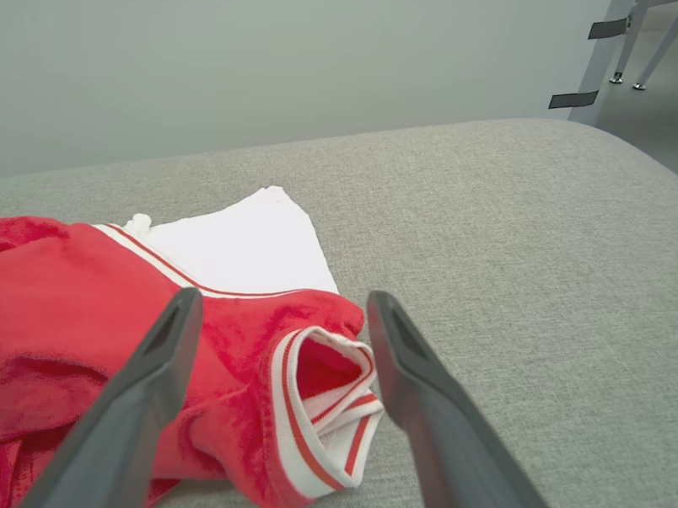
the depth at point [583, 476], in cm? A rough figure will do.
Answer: around 18 cm
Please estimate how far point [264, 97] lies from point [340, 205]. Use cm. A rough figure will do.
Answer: around 34 cm
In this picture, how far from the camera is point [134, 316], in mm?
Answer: around 159 mm
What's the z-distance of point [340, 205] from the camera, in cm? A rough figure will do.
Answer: around 31 cm
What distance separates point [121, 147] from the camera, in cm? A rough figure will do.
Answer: around 58 cm
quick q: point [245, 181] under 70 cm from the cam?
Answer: yep
